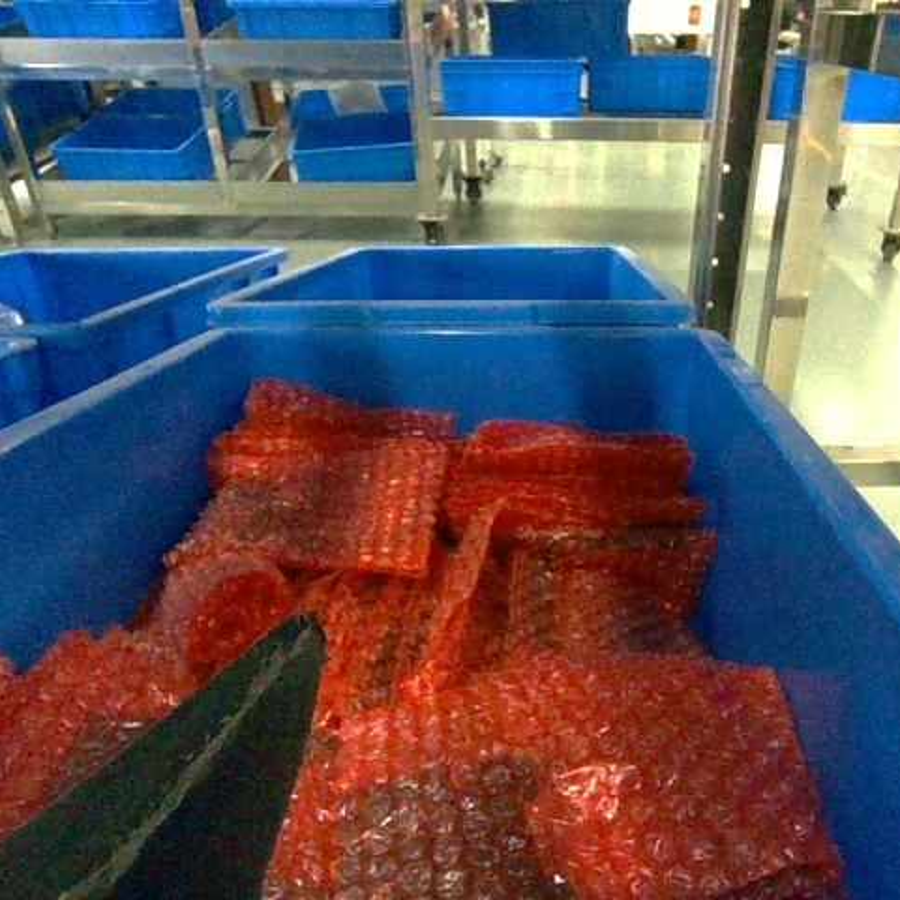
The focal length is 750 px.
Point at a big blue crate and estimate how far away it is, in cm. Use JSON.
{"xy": [381, 285], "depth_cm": 95.7}
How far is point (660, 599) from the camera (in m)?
0.427
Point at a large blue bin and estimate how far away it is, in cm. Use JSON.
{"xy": [94, 486], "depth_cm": 36.1}
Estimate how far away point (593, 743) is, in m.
0.238
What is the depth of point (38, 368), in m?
0.499
